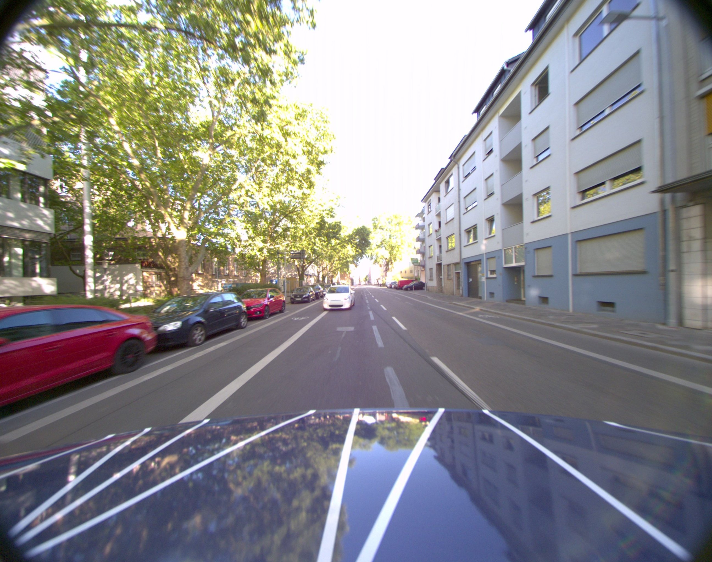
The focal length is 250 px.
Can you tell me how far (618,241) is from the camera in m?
8.62

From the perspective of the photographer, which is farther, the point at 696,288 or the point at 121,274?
the point at 121,274

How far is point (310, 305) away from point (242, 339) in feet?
37.5

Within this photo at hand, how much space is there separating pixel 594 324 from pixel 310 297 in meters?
18.0

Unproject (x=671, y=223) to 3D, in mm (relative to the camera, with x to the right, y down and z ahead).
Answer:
(8510, -1636, 6769)

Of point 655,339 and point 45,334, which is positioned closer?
point 45,334

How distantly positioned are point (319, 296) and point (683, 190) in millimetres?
23523

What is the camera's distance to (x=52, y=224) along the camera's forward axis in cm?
1735

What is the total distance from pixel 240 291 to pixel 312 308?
720 centimetres

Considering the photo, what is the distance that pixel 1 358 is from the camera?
3133mm

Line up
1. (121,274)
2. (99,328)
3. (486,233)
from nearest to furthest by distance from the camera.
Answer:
(99,328), (486,233), (121,274)

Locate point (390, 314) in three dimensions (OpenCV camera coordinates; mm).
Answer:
(1690, 1582, 12734)

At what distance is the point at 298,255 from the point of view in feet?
97.3

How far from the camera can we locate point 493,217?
1658cm

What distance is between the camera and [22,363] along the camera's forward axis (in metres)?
3.31

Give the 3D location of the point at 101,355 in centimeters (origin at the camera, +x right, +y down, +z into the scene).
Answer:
(-441, 123, 431)

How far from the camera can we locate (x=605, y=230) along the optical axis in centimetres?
896

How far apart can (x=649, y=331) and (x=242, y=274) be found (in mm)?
53458

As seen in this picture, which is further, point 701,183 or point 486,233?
point 486,233

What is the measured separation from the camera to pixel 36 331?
11.8 ft

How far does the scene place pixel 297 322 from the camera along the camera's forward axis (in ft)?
37.4

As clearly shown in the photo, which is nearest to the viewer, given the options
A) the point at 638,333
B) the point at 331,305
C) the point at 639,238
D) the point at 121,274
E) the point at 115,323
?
the point at 115,323

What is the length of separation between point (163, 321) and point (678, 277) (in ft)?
46.2
